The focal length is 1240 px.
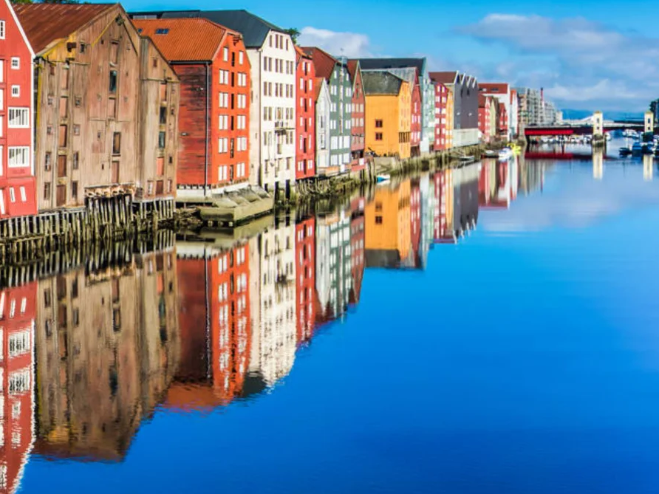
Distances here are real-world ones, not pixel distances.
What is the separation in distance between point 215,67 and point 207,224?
9584 millimetres

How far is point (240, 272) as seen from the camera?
47.9 m

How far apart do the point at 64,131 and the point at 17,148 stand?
13.1 ft

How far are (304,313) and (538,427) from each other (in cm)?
1600

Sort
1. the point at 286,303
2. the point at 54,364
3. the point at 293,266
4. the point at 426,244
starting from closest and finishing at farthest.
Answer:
1. the point at 54,364
2. the point at 286,303
3. the point at 293,266
4. the point at 426,244

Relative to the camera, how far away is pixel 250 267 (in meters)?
49.5

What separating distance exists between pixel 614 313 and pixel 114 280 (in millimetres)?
18008

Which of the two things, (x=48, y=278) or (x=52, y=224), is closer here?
(x=48, y=278)

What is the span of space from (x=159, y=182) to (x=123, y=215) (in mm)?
6109

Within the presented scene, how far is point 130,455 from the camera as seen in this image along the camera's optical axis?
22.4 m

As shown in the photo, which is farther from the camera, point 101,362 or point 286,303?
point 286,303

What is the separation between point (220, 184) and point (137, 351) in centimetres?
3988

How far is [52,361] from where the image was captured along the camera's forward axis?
30.5 m

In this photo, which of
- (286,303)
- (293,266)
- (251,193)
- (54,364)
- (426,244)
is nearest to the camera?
(54,364)

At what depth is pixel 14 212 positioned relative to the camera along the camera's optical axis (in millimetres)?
53414

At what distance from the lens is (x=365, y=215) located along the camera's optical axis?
78.2m

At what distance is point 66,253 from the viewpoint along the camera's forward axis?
52.6 m

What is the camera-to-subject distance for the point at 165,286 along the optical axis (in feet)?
144

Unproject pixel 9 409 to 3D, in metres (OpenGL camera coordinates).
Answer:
(-6.55, -3.33, -25.69)

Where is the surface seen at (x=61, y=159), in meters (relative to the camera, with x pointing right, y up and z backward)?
(-12.25, 4.03, -57.38)

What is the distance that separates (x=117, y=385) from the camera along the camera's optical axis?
28.3m

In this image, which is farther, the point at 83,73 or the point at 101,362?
the point at 83,73

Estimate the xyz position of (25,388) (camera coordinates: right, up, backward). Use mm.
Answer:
(-6712, -3119, -27697)
